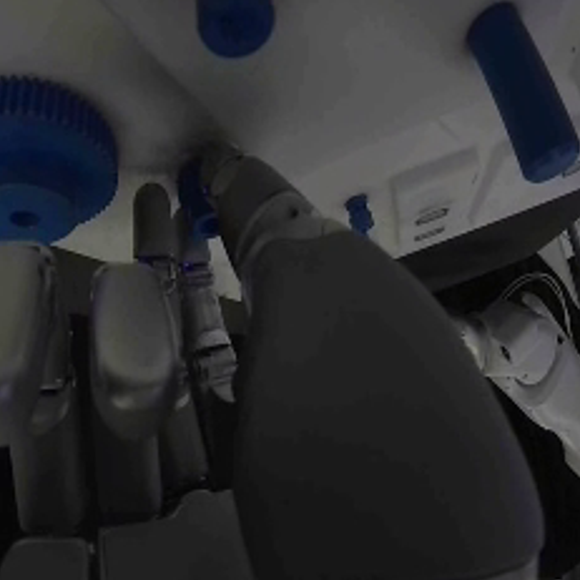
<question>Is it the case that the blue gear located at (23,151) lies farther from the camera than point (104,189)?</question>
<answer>no</answer>
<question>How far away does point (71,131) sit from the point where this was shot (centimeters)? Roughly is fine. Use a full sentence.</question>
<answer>Looking through the camera, point (71,131) is about 8 centimeters away.</answer>
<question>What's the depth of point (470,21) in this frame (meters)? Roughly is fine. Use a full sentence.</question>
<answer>From the lens, point (470,21) is about 0.08 meters away.</answer>
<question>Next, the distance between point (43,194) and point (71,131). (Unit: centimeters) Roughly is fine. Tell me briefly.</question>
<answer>Straight-line distance, point (43,194) to point (71,131): 2 centimeters.</answer>
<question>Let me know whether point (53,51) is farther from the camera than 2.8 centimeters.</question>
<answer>yes</answer>
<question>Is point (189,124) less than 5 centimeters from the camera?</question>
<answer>no</answer>
